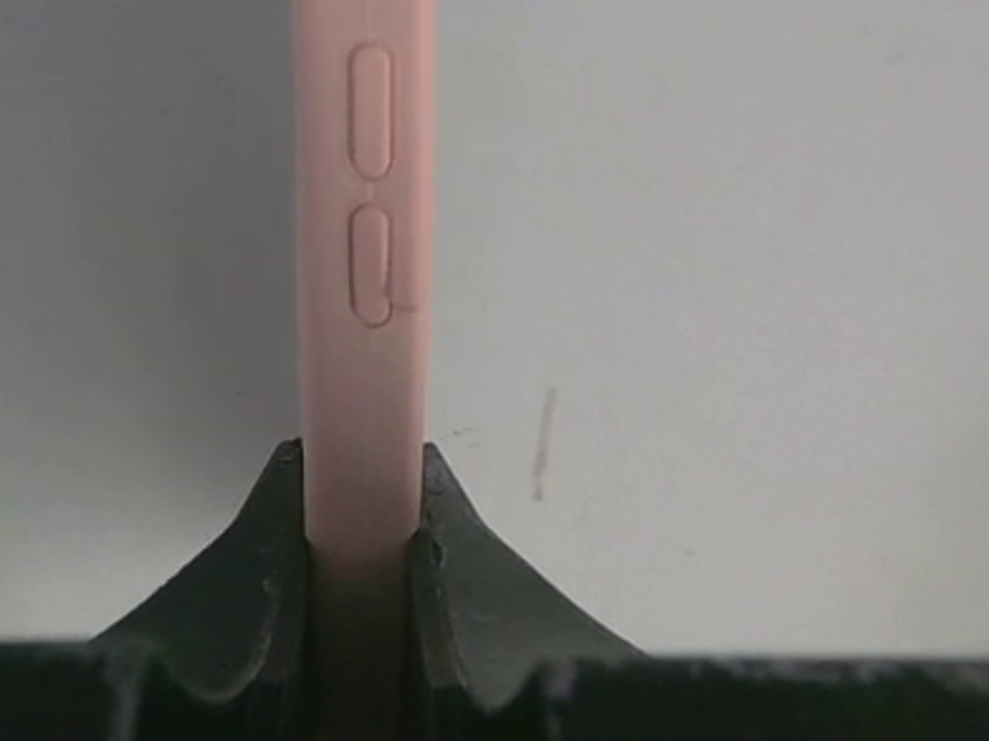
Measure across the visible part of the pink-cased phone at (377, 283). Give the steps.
Real size ≈ 1.2 cm
Edge pixels: (299, 283), (428, 283)
Size in pixels = 428 - 299 = 129 px
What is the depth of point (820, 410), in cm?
23.8
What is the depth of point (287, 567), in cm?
9.3
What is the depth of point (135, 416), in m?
0.17
